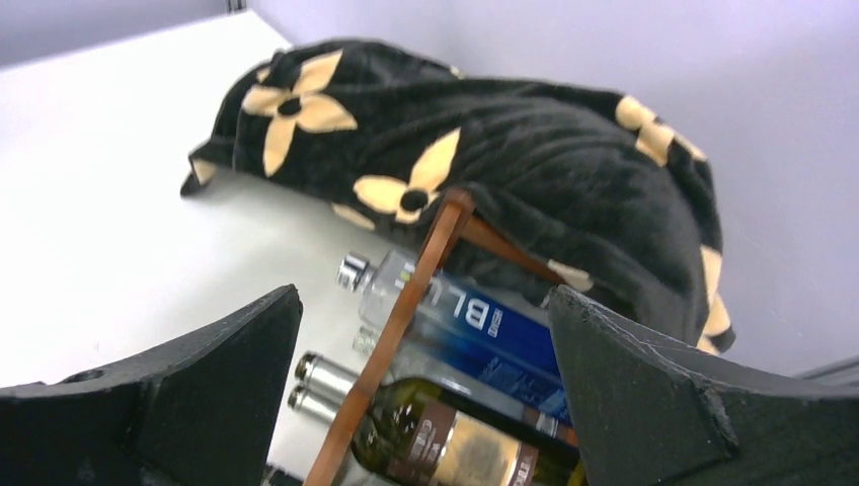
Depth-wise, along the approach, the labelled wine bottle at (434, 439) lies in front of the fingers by 0.8 inches.
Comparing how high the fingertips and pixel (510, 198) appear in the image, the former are lower.
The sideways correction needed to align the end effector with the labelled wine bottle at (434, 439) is 0.3 inches to the right.
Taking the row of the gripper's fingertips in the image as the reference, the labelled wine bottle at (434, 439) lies below it.
